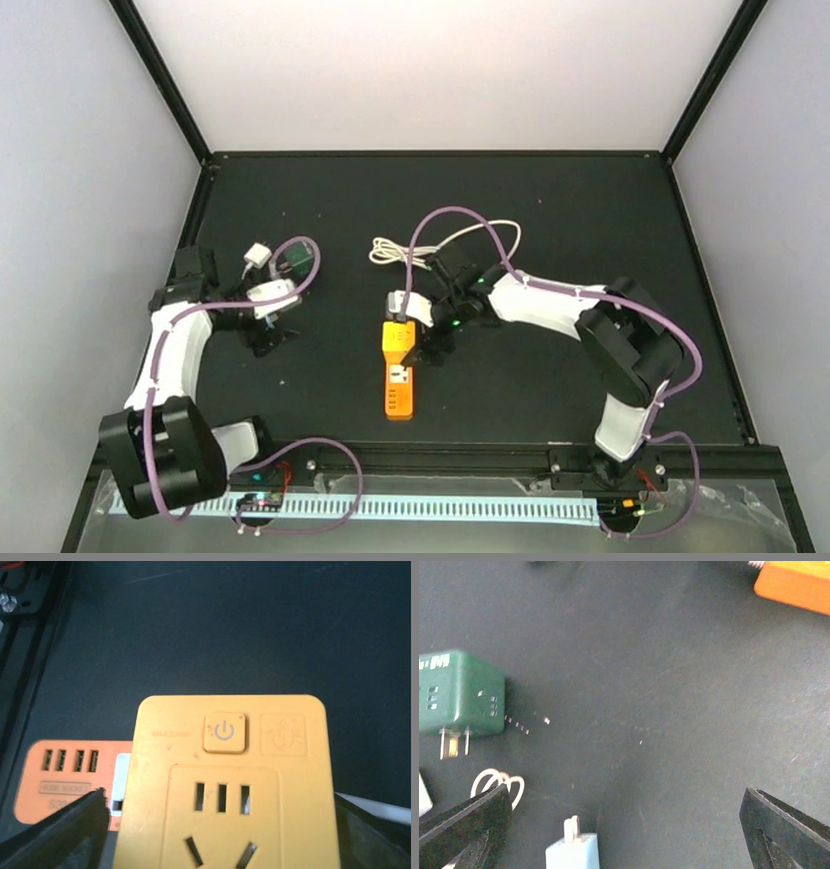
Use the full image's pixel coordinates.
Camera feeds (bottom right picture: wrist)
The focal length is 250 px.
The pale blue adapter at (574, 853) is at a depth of 156 mm.
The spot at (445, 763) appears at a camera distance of 232 mm.
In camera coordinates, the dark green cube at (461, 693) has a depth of 181 mm.
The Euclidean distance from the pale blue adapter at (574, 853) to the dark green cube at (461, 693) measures 137 mm.
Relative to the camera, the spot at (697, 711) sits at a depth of 201 mm.
